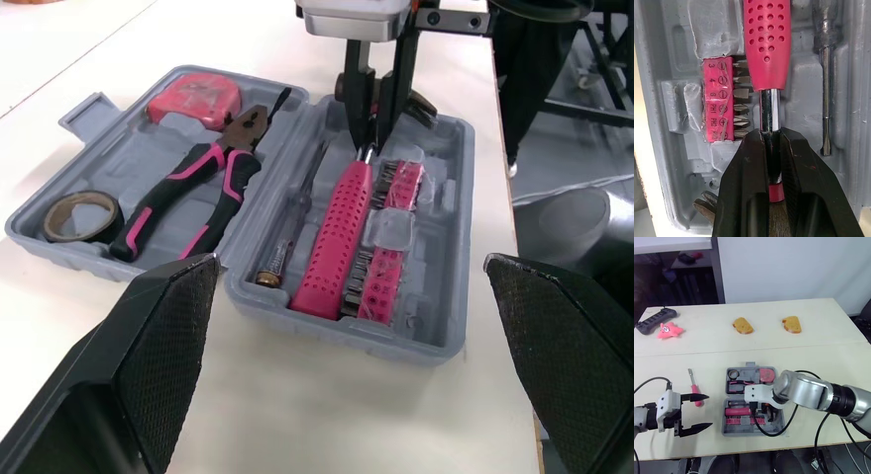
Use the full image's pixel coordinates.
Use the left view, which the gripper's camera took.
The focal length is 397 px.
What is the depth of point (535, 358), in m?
0.081
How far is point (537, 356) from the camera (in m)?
0.080
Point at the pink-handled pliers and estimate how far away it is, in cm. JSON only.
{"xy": [177, 194], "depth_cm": 24.2}
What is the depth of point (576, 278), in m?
0.076
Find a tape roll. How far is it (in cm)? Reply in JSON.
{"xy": [76, 215], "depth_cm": 22.9}
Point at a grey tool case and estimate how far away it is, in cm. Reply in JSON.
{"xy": [448, 333], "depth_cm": 18.6}
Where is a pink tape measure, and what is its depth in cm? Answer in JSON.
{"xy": [197, 98], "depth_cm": 29.5}
